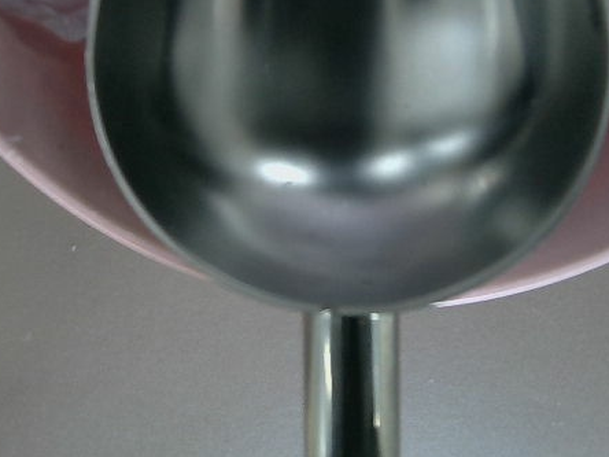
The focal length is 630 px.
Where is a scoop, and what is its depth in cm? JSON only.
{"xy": [351, 88], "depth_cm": 13.4}
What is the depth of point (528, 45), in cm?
12.7
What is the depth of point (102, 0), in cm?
12.6
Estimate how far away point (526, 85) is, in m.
0.126
